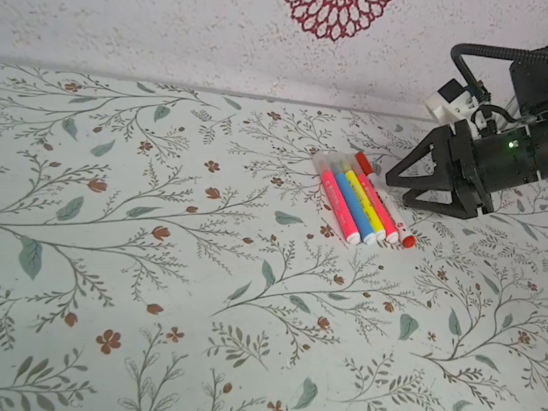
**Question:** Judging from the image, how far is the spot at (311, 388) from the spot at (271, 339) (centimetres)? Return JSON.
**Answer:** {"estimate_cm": 4.9}

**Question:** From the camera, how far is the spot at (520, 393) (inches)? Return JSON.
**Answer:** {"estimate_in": 16.3}

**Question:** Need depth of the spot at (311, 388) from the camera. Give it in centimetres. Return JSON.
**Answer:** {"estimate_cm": 36.2}

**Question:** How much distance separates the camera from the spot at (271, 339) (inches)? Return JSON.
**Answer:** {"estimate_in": 15.1}

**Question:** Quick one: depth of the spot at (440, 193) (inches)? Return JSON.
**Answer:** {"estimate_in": 23.8}

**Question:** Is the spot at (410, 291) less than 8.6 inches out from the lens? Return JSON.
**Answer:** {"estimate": false}

